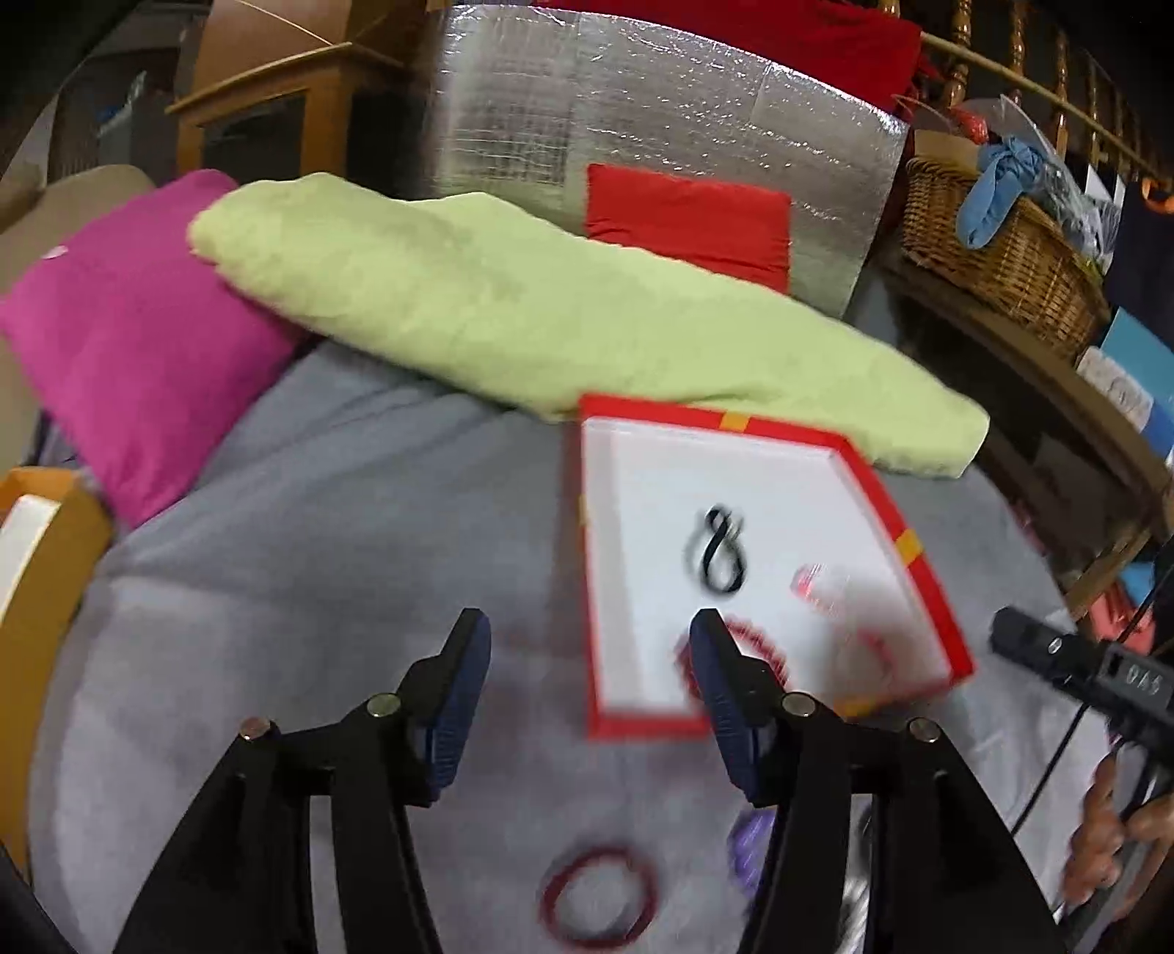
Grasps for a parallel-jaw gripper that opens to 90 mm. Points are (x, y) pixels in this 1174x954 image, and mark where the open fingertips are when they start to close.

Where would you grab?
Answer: [[679, 547], [759, 565]]

